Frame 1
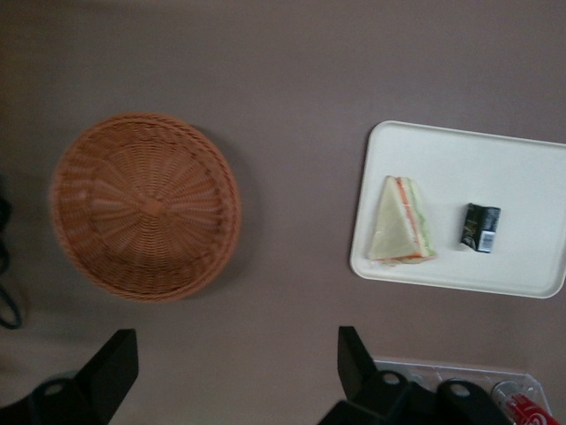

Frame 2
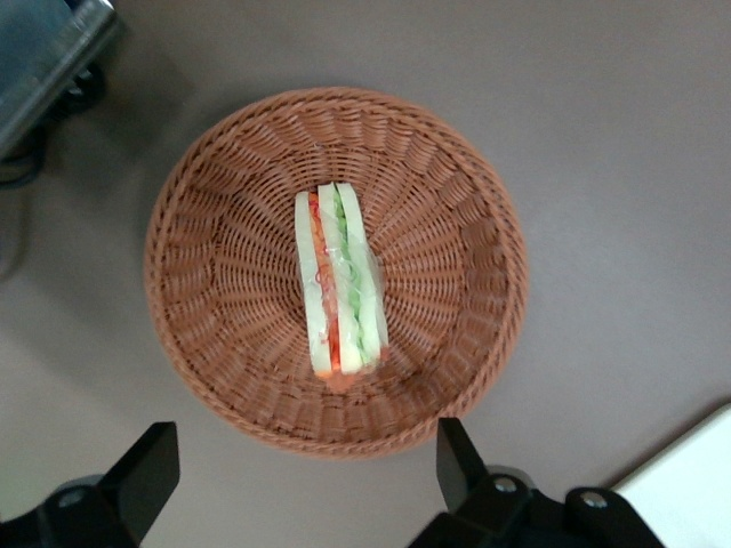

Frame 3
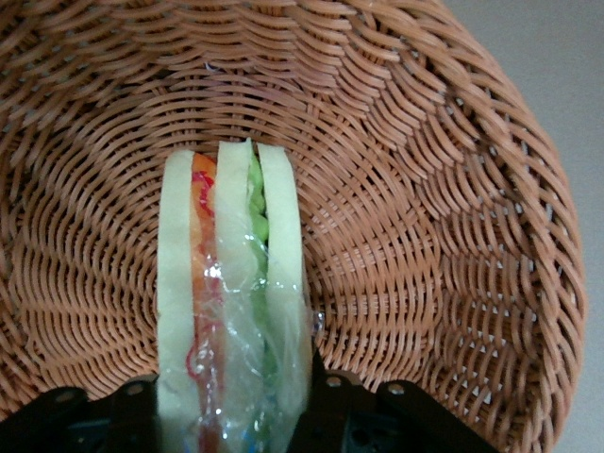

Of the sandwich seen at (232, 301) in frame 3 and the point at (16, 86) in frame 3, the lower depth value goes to the sandwich seen at (232, 301) in frame 3.
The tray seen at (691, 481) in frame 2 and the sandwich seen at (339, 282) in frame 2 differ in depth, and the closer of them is the sandwich.
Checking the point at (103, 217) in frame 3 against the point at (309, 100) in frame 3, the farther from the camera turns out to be the point at (103, 217) in frame 3.
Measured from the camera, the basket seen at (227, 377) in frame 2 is 38.1 centimeters away.
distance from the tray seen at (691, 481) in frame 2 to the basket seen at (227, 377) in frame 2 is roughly 45.4 centimeters
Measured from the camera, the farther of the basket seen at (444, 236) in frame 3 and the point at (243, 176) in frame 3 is the basket seen at (444, 236) in frame 3.
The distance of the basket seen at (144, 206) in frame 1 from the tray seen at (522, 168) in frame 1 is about 63.2 centimeters.
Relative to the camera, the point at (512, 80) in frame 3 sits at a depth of 16.4 centimeters.
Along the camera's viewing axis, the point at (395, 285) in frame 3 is 17.8 centimeters out.
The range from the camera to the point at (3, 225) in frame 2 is 39.4 centimeters.
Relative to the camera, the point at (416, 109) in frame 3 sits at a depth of 14.0 centimeters.
